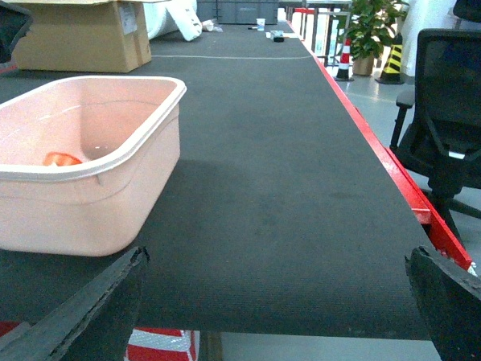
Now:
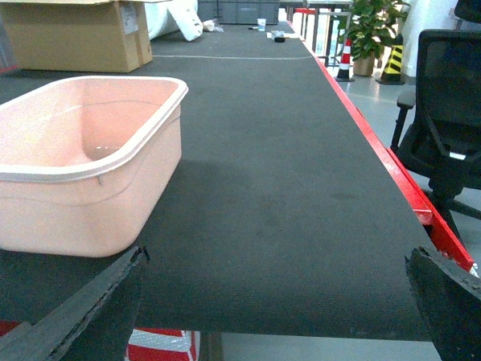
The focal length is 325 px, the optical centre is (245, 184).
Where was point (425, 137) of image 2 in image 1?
[424, 137]
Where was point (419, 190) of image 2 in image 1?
[418, 189]
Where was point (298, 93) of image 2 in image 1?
[297, 93]
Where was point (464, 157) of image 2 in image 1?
[463, 156]
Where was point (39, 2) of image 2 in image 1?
[38, 2]
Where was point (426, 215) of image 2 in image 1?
[425, 214]
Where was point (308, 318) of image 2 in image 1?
[306, 317]
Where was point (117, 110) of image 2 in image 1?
[116, 110]
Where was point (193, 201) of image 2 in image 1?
[192, 200]
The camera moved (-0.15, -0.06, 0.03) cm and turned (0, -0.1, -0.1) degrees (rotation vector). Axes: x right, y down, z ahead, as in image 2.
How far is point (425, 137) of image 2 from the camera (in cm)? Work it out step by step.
In image 1: (424, 137)
Lens distortion: small
With the camera's turn undone = (424, 137) rotated by (0, 0.1, 0.1) degrees = (425, 137)
Shift in x = 425 - 425 = 0 px, too small to triangulate
Depth ≈ 144.9 cm
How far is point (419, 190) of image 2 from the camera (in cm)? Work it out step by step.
In image 1: (418, 189)
Lens distortion: small
With the camera's turn undone = (418, 189) rotated by (0, 0.1, 0.1) degrees = (419, 189)
Shift in y = 189 - 190 = -1 px, too small to triangulate
Depth ≈ 54.1 cm
